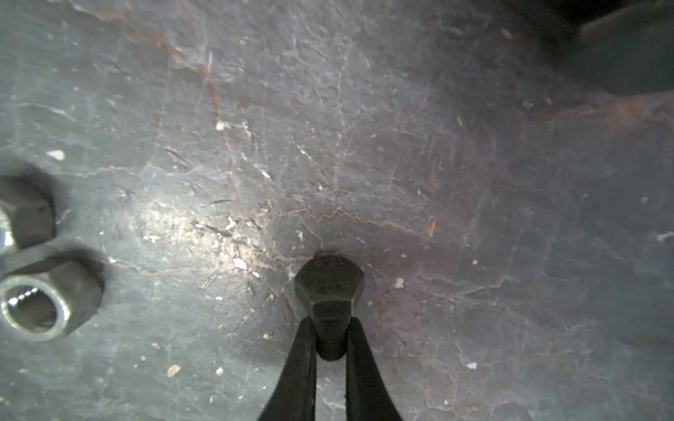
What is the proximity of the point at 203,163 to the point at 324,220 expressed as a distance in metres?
0.048

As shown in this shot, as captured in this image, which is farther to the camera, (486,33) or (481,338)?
(481,338)

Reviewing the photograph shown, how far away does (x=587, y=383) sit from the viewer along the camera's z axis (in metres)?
0.111

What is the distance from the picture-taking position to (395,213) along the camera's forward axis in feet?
0.300

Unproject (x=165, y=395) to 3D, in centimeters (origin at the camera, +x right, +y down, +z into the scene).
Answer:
(-7.2, 7.9, 10.2)

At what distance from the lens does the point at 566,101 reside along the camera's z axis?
8.6 centimetres

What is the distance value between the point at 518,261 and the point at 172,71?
147 millimetres

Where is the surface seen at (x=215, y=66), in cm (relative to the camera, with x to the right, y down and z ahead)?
(-3.9, -4.2, 7.9)

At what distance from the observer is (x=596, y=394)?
11.3 cm

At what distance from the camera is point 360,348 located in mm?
75

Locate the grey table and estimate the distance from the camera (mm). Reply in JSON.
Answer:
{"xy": [474, 182], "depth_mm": 90}

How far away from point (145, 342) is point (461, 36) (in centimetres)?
16.2

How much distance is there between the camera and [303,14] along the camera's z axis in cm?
7.7

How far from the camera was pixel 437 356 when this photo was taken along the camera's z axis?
0.105m

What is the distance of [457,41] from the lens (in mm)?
81

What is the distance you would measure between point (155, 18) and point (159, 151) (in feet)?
0.130
